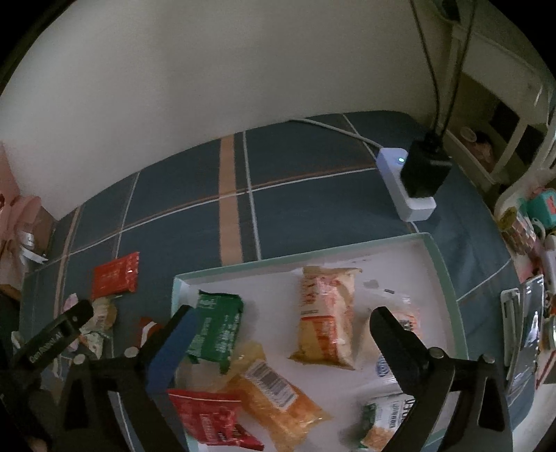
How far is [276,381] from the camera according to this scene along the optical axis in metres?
0.15

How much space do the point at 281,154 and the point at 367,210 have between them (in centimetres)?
16.3

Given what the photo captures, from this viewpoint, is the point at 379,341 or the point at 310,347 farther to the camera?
the point at 310,347

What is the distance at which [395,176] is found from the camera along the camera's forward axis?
0.24 meters

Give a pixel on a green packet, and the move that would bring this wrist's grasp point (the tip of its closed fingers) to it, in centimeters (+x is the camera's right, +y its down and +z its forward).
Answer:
[215,327], offset (-6.1, 4.0, 5.0)

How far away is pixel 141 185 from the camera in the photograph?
0.34 metres

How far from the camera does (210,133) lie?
0.36 metres

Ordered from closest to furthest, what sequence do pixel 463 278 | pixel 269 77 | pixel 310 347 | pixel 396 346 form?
1. pixel 396 346
2. pixel 310 347
3. pixel 463 278
4. pixel 269 77

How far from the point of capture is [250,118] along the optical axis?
1.149 feet

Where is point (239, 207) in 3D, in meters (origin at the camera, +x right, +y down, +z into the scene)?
(-0.056, -0.050, 0.282)

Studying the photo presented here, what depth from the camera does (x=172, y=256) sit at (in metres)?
0.26

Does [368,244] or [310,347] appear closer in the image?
[310,347]

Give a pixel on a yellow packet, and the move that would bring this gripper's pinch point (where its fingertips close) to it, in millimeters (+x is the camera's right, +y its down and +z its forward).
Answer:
[278, 396], offset (-3, 86, 11)

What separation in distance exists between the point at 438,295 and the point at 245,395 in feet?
0.73

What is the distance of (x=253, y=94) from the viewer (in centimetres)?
30.9

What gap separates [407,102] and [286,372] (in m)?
0.56

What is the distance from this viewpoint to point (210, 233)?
26.9 centimetres

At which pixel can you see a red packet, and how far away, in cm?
(212, 417), 12.9 cm

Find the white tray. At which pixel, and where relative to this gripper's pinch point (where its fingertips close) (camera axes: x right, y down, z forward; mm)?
[445, 279], offset (179, 2, 51)

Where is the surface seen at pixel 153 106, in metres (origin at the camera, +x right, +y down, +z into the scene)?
(-0.228, -0.247, 0.273)

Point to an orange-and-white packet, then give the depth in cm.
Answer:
(327,313), 16.7 cm

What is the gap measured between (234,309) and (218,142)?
0.32m
